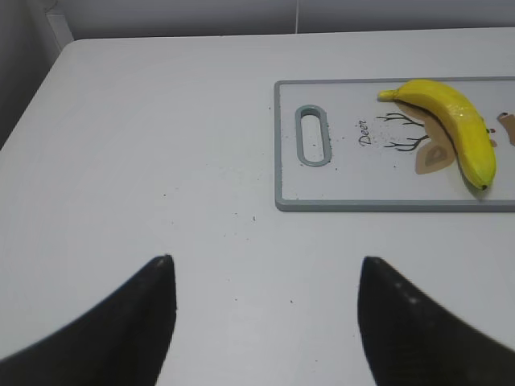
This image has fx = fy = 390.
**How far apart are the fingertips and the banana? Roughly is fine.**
Approximately 42 cm.

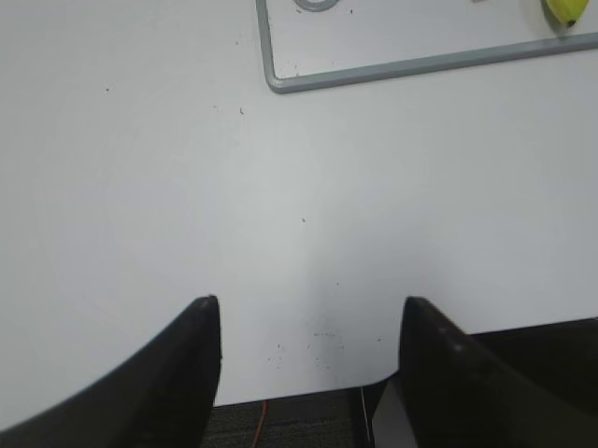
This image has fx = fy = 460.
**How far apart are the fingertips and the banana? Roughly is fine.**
Approximately 31 cm.

